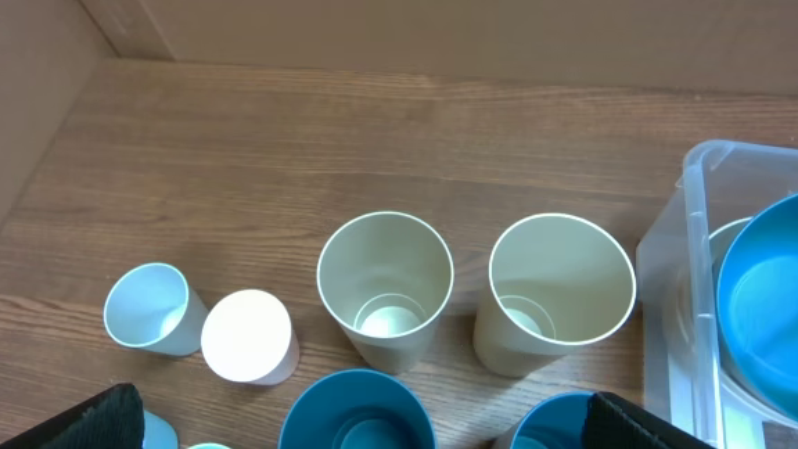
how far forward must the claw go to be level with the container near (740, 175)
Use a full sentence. The forward offset of the container near (740, 175) from the gripper's fingertips along the gripper's pointing direction is 11.1 inches.
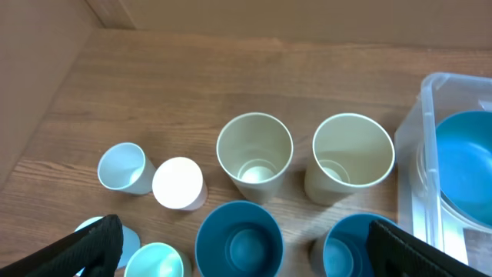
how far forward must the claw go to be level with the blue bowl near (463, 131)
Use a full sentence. The forward offset of the blue bowl near (463, 131) from the gripper's fingertips along the gripper's pointing direction is 11.1 inches.
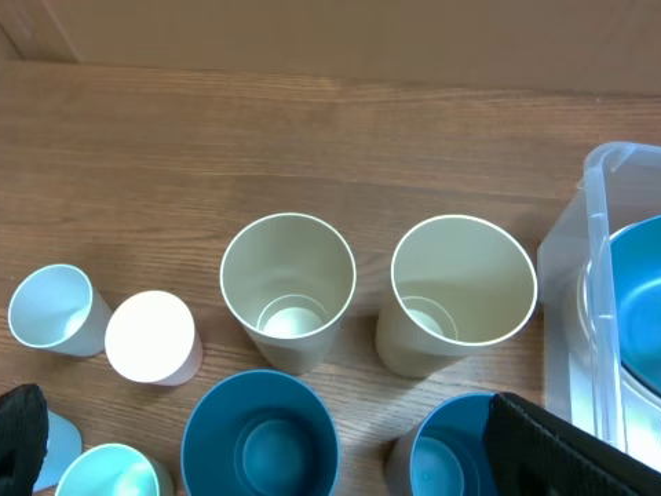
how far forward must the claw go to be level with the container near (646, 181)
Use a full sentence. The forward offset of the container near (646, 181) from the gripper's fingertips along the gripper's pointing direction is 11.1 inches.
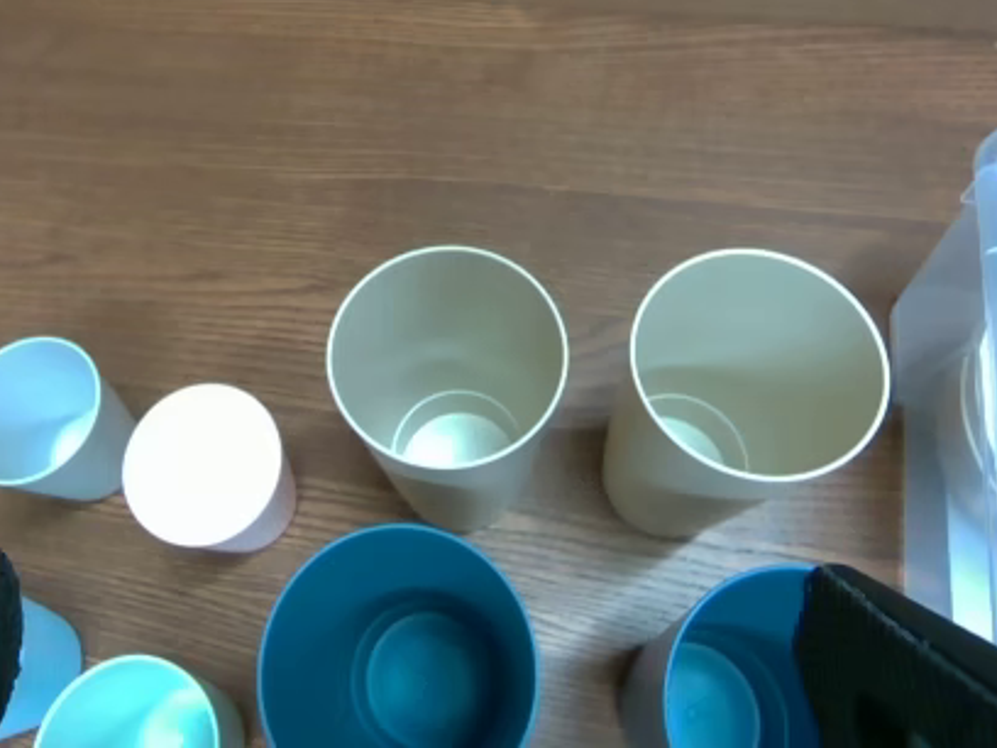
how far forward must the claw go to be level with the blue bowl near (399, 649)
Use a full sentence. The forward offset of the blue bowl near (399, 649) from the gripper's fingertips along the gripper's pointing direction is 8.2 inches.
